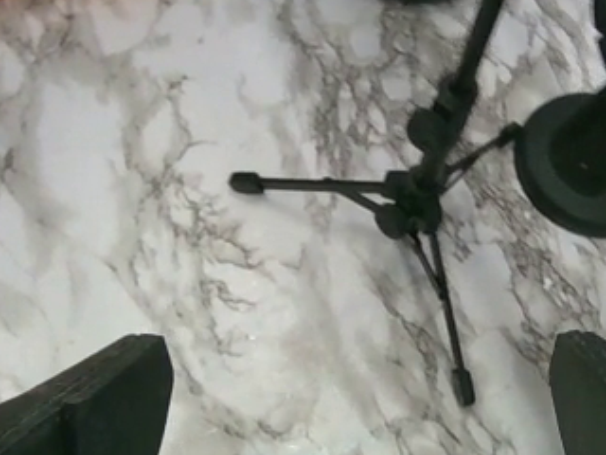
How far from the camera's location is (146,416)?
0.447 ft

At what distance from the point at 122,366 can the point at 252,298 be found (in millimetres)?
327

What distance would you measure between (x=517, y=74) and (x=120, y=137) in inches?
11.08

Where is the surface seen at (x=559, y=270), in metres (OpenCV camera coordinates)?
(0.167, 0.028, 0.468)

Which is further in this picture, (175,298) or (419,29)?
(419,29)

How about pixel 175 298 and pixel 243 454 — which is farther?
pixel 175 298

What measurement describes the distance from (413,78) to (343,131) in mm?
69

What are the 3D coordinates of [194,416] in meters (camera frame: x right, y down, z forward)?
(-0.060, 0.105, 0.421)

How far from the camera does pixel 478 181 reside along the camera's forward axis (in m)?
0.494

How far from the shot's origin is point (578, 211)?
0.474 metres

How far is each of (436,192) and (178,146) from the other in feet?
0.583

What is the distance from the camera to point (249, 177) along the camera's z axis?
46.8 centimetres

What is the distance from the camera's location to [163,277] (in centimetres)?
45.6

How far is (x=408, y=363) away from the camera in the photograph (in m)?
0.438

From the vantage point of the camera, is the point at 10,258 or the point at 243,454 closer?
the point at 243,454

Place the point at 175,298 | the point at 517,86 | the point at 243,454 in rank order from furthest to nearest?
1. the point at 517,86
2. the point at 175,298
3. the point at 243,454

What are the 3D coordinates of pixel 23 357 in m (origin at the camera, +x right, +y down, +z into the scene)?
(-0.155, 0.073, 0.432)

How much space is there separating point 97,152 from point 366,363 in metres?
0.217

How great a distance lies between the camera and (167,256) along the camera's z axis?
1.516 feet

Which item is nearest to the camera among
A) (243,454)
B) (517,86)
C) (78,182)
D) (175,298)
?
(243,454)

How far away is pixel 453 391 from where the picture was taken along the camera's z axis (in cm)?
43.1

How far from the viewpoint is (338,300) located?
453 mm

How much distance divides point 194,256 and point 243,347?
65 millimetres
